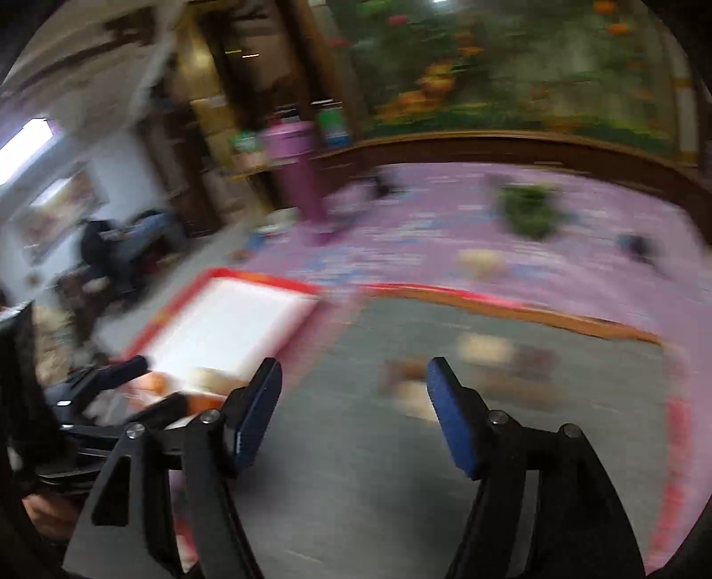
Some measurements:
Find the depth of point (413, 293). Give it in inches. Leave out the unit.
Answer: 12.1
How far is point (195, 195) from where the picture was taken in inches? Leave out the unit.
Answer: 127.2
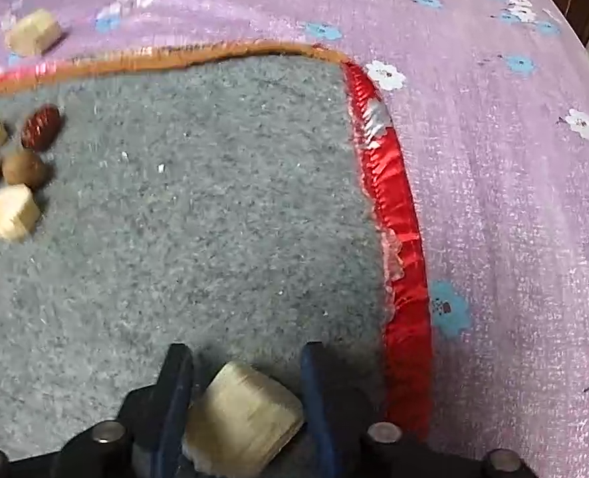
Find the depth of point (469, 212). Give it in inches. Leave out the unit.
Answer: 6.5
How far is point (419, 345) from where the picture was taken in inches? Leave out the unit.
Answer: 5.2
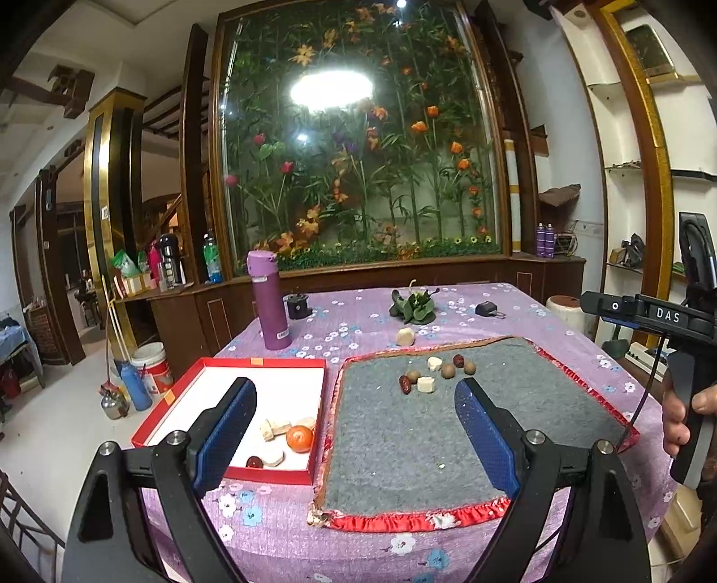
Find the depth of point (547, 202). Give it in inches. Leave out the unit.
Answer: 54.7
How far is point (330, 89) from where the picture was taken in inches? Leave out the unit.
Answer: 52.4
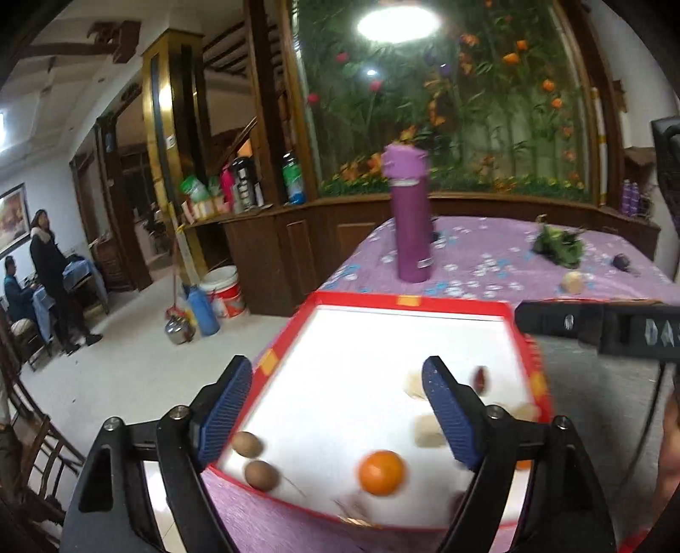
Find the depth of point (118, 347). Give it in inches. Leave out the unit.
Answer: 67.0
How far is point (367, 266) from where the picture was taken in inches? Leave out the unit.
Answer: 19.2
